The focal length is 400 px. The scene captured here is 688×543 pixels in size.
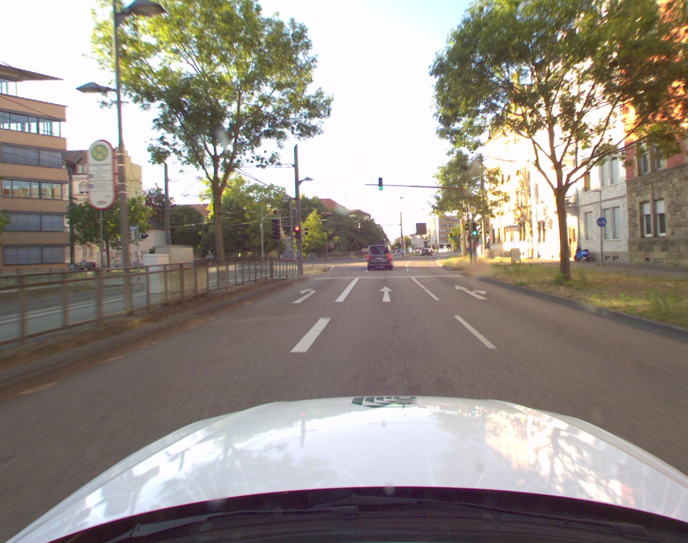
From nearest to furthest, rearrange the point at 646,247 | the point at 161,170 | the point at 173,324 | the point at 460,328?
the point at 460,328 → the point at 173,324 → the point at 161,170 → the point at 646,247

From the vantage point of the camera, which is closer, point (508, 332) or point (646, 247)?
point (508, 332)

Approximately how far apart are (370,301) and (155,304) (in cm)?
582

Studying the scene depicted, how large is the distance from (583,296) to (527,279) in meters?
5.64

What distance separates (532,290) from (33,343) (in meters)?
12.3

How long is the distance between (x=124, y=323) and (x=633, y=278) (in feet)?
53.2

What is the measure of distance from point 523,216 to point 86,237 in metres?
42.5

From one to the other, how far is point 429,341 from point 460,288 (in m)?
8.93

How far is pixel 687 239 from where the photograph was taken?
58.6 feet

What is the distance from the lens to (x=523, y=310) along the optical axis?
9.49 meters

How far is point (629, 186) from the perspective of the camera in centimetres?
2200

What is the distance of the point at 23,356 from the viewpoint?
557 cm

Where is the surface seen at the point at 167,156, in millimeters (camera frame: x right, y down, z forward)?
(-4846, -3207, 11367)

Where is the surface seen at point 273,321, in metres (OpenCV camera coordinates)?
(-1.52, 1.09, 9.17)

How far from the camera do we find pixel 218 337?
758 cm

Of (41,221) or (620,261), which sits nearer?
(620,261)

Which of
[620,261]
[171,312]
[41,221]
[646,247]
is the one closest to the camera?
[171,312]

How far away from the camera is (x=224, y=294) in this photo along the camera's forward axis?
39.8 feet

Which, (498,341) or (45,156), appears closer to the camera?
(498,341)

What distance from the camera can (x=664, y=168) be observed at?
19.3 meters

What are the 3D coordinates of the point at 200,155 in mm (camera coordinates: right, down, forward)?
(-4802, -3911, 13716)

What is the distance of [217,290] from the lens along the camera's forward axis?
41.1 feet

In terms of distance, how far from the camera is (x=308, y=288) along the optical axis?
1707 centimetres
